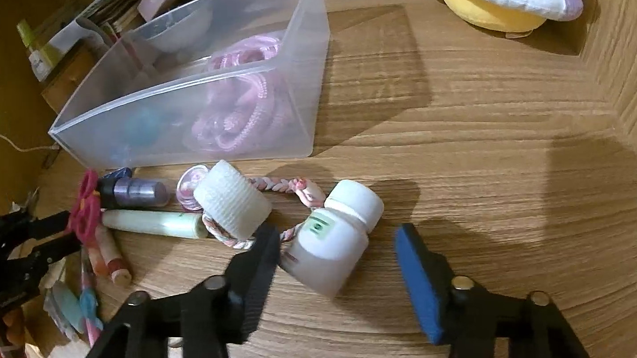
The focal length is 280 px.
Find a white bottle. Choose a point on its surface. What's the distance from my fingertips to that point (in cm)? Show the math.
Where the fingertips would meet: at (338, 239), depth ≈ 12.9 cm
White bottle: at (323, 255), depth ≈ 10.4 cm
Ahead = object depth - fingertip depth = 10.4 - 12.9 = -2.5 cm
Right of the fingertips ≈ -0.6 cm
Down from the fingertips ≈ 0.0 cm
Straight-line distance = √(ahead² + right² + down²) = √((-2.5)² + (-0.6)² + 0.0²) = 2.6 cm
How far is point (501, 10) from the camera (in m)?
0.157
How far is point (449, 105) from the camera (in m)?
0.169
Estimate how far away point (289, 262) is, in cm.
10.6
